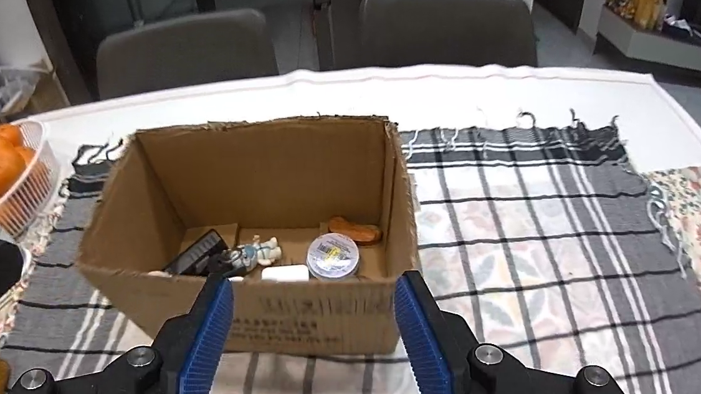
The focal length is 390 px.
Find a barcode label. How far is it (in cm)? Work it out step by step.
Position in the image: (332, 255)
Endpoints: (306, 256), (359, 256)
Span in the image = 359 − 306 = 53 px
True span ≈ 5.1 cm
Depth = focal length × true span / span in the image = 390 × 5.1 / 53 = 37.5 cm
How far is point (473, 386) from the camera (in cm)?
7.0
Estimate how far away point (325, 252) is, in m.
0.363
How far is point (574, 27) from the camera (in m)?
2.331
